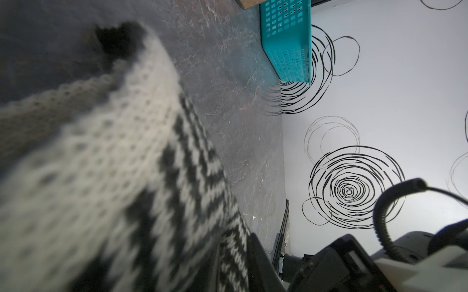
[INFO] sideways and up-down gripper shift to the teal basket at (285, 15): Right by 10.9 centimeters; up by 16.3 centimeters
